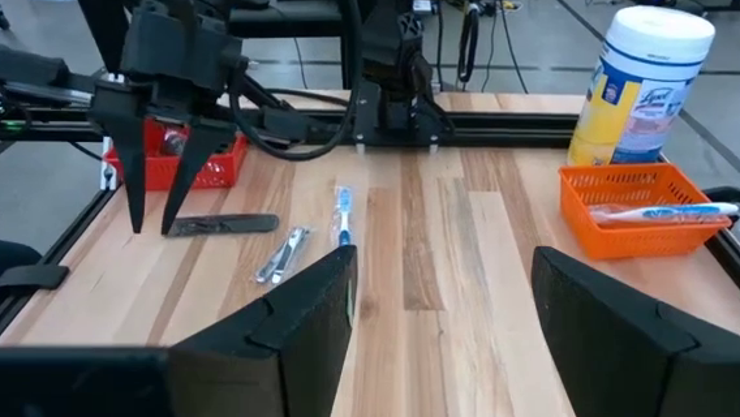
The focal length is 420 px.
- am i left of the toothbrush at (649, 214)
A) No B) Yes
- B) Yes
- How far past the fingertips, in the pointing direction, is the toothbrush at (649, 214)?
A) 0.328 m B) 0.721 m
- A) 0.328 m
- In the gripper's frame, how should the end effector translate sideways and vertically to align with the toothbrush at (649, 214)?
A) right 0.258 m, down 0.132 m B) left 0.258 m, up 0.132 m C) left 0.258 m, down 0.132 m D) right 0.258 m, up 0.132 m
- A) right 0.258 m, down 0.132 m
